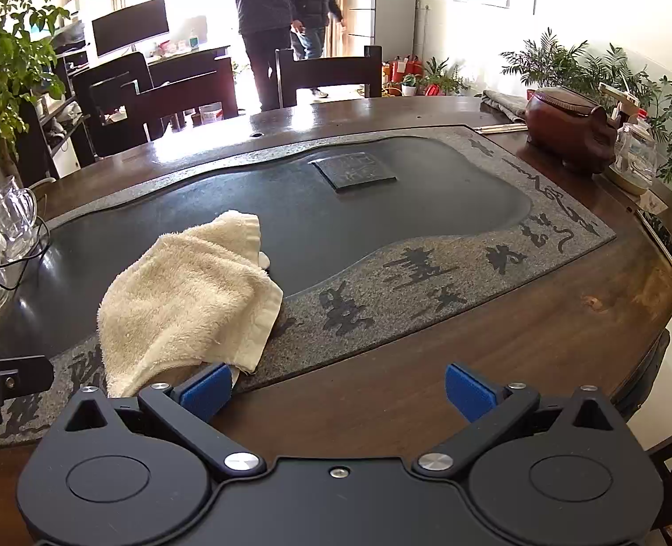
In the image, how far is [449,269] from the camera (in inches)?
12.12

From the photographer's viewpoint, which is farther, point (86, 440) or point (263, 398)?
point (263, 398)

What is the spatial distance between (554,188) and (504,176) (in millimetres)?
96

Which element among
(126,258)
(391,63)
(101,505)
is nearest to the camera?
(101,505)

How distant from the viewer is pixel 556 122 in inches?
19.00

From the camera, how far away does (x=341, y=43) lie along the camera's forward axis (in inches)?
125.29

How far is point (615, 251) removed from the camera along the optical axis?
34.3 centimetres

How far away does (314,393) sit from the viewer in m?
0.221

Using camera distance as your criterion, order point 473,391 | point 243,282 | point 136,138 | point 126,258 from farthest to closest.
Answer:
point 136,138, point 126,258, point 243,282, point 473,391

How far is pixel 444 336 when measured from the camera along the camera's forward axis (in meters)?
0.255

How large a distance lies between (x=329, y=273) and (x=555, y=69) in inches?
93.97

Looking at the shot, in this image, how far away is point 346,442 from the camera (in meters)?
0.195

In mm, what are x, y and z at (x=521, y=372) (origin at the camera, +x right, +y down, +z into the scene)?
(149, 79, 227)

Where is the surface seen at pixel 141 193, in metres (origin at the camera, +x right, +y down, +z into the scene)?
(-0.295, -0.124, 0.432)

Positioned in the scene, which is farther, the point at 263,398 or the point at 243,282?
the point at 243,282

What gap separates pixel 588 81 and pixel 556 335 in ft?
7.554

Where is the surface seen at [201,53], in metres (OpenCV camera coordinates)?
(-0.943, -1.545, 1.800)

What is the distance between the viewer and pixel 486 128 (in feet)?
2.015

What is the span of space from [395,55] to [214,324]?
380.1cm

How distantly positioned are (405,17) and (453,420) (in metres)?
3.872

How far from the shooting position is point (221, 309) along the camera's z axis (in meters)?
0.210

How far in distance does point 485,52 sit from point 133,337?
328.0 centimetres

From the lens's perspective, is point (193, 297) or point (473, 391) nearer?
point (473, 391)
